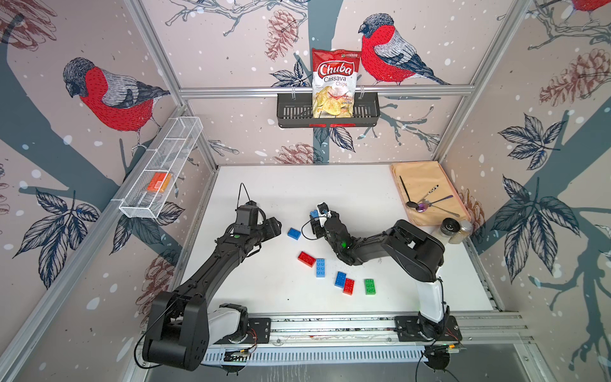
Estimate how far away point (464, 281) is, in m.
0.850
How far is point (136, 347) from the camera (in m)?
0.391
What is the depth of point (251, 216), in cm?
69.2
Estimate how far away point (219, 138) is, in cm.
116.4
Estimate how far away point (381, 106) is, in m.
1.051
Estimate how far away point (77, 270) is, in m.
0.518
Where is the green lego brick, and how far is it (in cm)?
(370, 288), 81.7 cm
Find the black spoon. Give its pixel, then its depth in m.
(412, 204), 1.060 m
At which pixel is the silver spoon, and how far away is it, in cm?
(427, 201), 105.4 cm
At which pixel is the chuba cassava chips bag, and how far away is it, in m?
(335, 72), 0.860 m
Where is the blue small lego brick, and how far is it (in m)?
(340, 280), 0.837 m
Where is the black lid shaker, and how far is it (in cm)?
(451, 222), 86.4 cm
